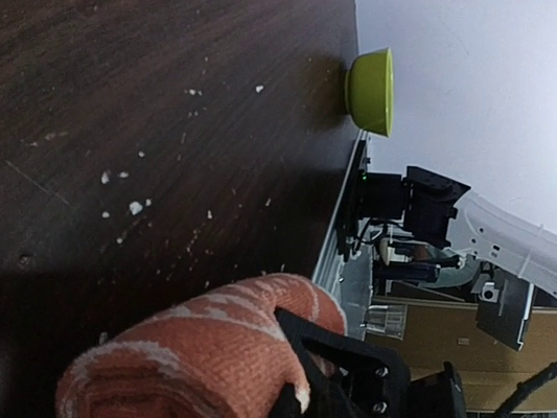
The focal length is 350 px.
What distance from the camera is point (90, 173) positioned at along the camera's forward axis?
84 mm

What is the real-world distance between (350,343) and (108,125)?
0.127 m

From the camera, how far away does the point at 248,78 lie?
16.6 centimetres

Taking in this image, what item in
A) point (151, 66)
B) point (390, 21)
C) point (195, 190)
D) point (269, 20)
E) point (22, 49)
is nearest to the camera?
point (22, 49)

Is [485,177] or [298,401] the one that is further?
[485,177]

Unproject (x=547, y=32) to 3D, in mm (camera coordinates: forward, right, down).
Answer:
(398, 422, -288)

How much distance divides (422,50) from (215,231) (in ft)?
1.658

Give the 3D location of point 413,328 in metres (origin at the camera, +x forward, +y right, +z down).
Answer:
(2.595, 1.085, 0.975)

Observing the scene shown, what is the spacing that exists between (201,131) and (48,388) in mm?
103

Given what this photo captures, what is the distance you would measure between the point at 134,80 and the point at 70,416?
9.3 cm

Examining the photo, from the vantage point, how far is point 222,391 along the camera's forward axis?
0.064 meters

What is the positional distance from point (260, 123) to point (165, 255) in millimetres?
96

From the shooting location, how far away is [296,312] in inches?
5.39

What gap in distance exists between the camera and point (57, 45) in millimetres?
68

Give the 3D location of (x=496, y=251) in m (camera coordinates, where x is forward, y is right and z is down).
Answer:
(0.343, 0.247, 0.048)

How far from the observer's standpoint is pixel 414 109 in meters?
0.558

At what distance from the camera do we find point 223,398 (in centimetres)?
6.3

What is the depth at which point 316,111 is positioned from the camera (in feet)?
0.937

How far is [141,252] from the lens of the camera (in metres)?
0.106

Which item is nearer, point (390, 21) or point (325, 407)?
point (325, 407)

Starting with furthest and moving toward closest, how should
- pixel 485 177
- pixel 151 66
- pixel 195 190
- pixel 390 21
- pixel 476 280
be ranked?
pixel 476 280 > pixel 485 177 > pixel 390 21 > pixel 195 190 > pixel 151 66

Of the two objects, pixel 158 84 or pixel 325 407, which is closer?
pixel 325 407

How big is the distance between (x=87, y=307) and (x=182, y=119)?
0.233 ft
